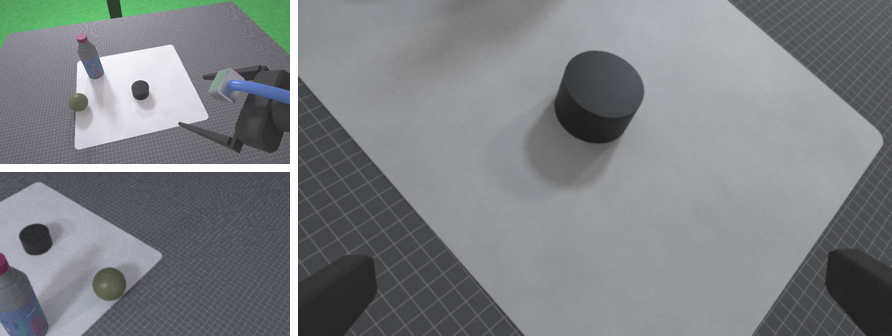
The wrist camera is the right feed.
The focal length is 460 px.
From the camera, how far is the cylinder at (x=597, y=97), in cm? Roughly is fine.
~31 cm
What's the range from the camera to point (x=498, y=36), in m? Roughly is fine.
~0.35 m
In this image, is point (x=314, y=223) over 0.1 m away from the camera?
Yes
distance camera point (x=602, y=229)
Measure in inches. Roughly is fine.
~12 in
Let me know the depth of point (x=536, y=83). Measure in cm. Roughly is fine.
~34 cm
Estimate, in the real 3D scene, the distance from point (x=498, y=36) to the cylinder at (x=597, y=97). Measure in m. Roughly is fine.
~0.10 m
